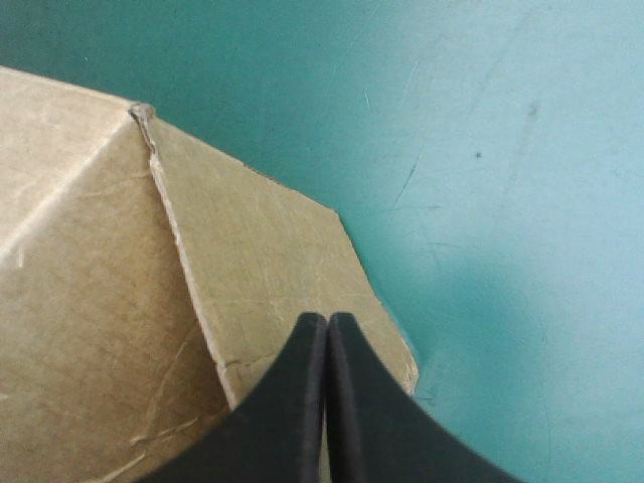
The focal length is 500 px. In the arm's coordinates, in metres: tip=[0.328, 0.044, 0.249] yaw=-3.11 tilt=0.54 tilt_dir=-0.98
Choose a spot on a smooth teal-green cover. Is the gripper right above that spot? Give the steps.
Smooth teal-green cover: pixel (468, 131)
Where the gripper would land: (412, 301)
Gap right in the picture ~ 0.030 m
Gap up in the picture ~ 0.097 m
Picture right, in the arm's axes = (cos(yaw), sin(yaw)) = (cos(-3.11), sin(-3.11)) = (-1.000, -0.032)
Picture up, in the arm's axes = (-sin(yaw), cos(yaw)) = (0.032, -1.000)
Move = gap right * picture right + gap up * picture up = 0.030 * (-1.000, -0.032) + 0.097 * (0.032, -1.000) = (-0.027, -0.098) m
Goal = tip + move = (0.328, 0.044) + (-0.027, -0.098) = (0.301, -0.054) m
Distance to move = sqrt((-0.027)**2 + (-0.098)**2) = 0.102 m
Lined up (within 0.02 m)? 0.102 >= 0.02, so no
